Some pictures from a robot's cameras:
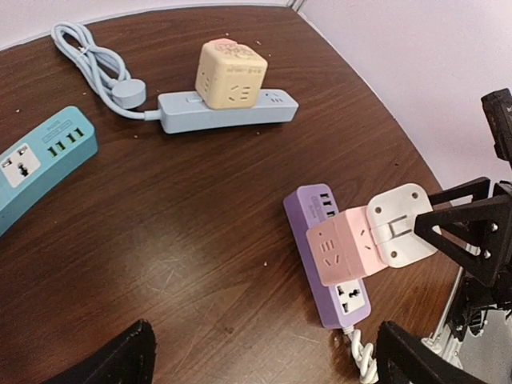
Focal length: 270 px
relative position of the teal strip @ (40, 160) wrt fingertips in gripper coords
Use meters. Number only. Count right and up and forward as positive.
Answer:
[-0.198, 0.044, 0.113]
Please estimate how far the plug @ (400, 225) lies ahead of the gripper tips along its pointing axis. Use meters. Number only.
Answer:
0.113
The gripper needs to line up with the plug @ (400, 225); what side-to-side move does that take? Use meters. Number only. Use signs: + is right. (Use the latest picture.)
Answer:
0.111
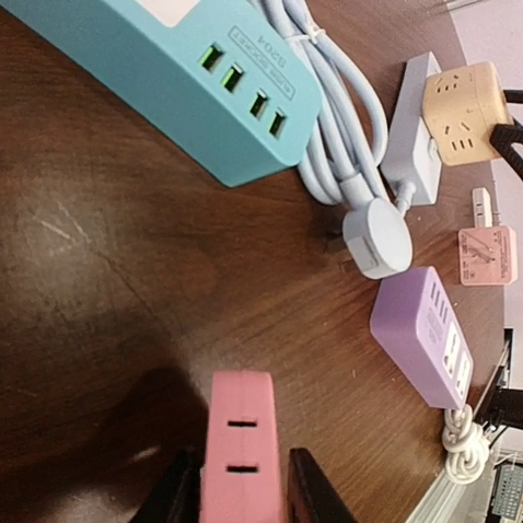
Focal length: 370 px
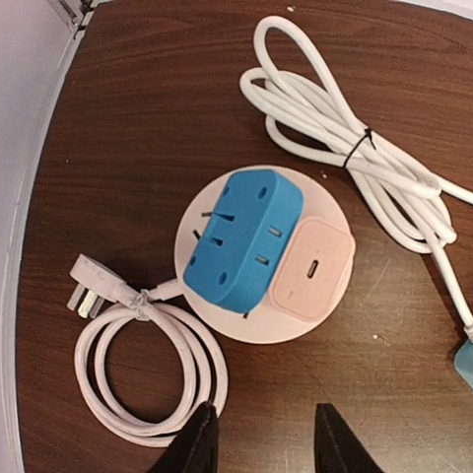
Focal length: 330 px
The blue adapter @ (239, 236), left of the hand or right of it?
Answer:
left
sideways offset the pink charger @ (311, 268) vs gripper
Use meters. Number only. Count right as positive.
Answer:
0.019
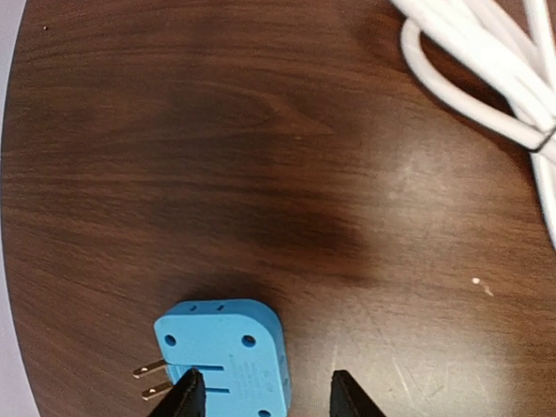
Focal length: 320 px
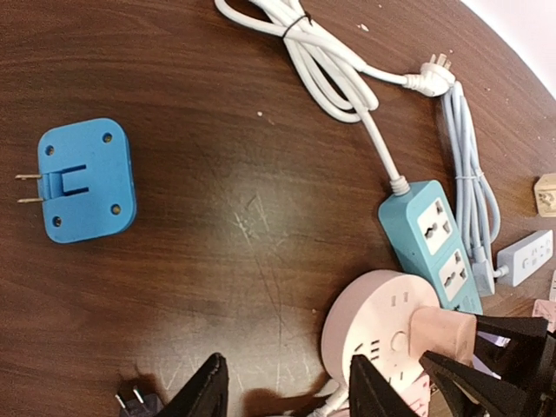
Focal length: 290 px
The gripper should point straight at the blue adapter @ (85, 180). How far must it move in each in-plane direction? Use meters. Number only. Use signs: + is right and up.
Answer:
[-0.109, 0.050]
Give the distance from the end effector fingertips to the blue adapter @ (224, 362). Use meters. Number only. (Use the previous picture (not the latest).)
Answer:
0.035
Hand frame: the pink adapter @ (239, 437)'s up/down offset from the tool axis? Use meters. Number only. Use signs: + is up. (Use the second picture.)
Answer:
0.016
